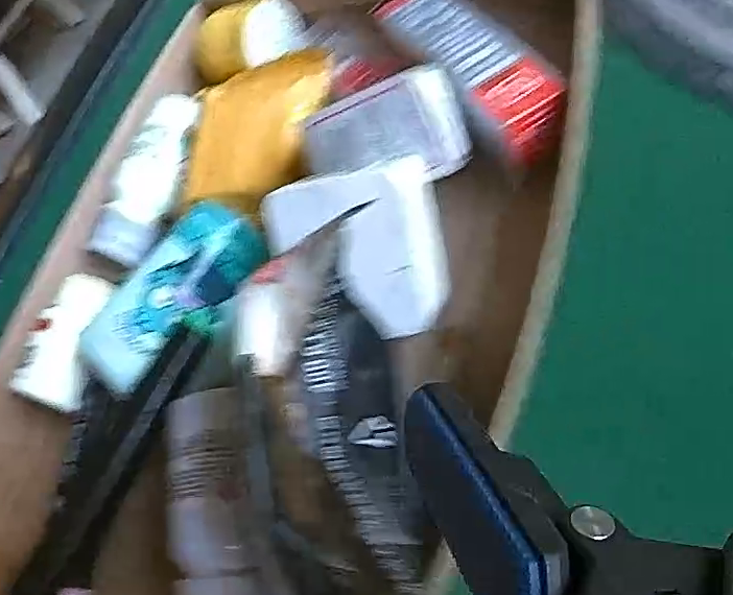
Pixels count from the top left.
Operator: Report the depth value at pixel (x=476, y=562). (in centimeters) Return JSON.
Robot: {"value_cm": 8.8}
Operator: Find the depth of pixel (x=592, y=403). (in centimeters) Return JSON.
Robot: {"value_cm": 17.7}
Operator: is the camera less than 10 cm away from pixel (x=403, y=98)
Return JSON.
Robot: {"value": false}
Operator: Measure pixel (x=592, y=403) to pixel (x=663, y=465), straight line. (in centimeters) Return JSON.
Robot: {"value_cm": 2.9}
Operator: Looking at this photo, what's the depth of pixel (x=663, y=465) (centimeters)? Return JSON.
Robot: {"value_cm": 16.1}
